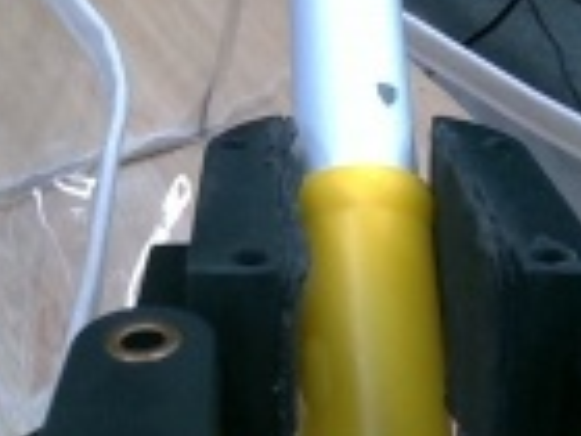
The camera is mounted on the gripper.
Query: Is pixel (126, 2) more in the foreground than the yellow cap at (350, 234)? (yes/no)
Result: no
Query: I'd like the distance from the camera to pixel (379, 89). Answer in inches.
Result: 4.3 inches
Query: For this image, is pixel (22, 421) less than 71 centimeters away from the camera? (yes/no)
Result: yes
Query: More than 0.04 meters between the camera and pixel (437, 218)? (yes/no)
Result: yes
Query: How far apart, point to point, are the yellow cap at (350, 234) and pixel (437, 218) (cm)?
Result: 1.0 centimeters
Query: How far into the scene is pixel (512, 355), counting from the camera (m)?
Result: 0.075 meters
